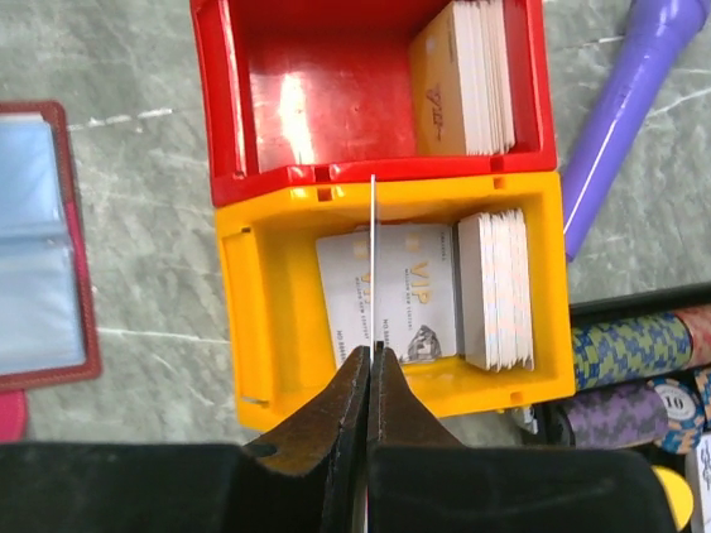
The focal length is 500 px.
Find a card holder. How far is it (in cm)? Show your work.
Pixel: (27, 240)
Edge pixels: (39, 101), (39, 387)
Size in the image = 387 - 101 = 286 px
Real size ≈ 16.1 cm
Distance from the camera = focal length · real size / size in the image = 500 · 16.1 / 286 = 28.1 cm
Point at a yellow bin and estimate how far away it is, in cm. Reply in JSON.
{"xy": [262, 303], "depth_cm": 26.0}
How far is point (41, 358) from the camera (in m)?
0.272
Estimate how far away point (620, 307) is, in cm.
31.9
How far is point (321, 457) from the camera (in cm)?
7.0
